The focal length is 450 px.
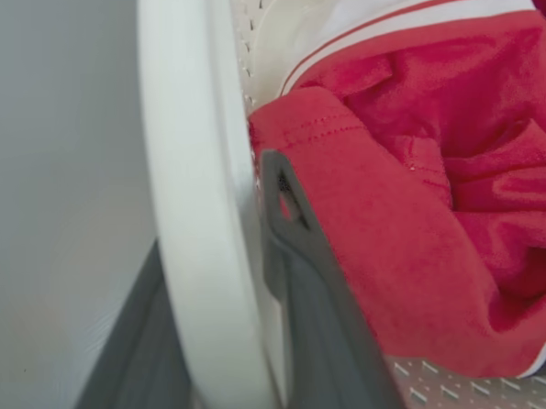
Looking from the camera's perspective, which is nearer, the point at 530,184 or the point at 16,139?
the point at 530,184

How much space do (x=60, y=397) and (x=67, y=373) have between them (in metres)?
0.018

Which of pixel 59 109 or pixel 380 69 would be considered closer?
pixel 380 69

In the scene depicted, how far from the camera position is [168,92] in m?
0.061

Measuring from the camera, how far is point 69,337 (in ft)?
1.064

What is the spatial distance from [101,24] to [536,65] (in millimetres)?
272

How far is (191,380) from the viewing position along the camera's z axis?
0.066 metres

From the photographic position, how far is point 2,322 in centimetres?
31.5

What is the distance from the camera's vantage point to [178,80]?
61 millimetres

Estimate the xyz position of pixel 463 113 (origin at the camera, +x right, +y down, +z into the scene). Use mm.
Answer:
(76, -37, 184)

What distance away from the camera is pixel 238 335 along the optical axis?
6.6 cm

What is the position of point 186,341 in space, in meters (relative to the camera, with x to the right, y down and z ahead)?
(-0.012, 0.019, 0.064)

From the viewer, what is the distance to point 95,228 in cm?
31.9

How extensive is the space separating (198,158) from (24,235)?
30.1 centimetres

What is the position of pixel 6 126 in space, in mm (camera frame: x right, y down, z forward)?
(-192, -55, 300)

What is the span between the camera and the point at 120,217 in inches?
12.65

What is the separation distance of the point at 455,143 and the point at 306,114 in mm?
74

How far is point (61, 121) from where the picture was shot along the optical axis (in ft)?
1.007

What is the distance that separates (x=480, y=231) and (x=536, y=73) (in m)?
0.064
